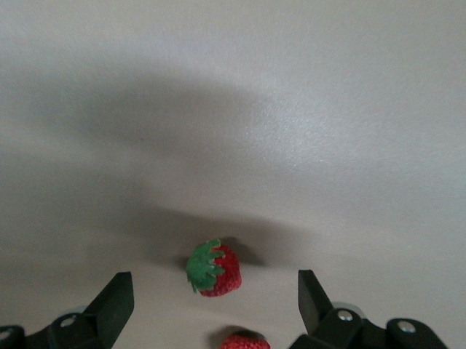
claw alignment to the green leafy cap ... left 0.7cm, up 0.6cm
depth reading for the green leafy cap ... 16.0cm
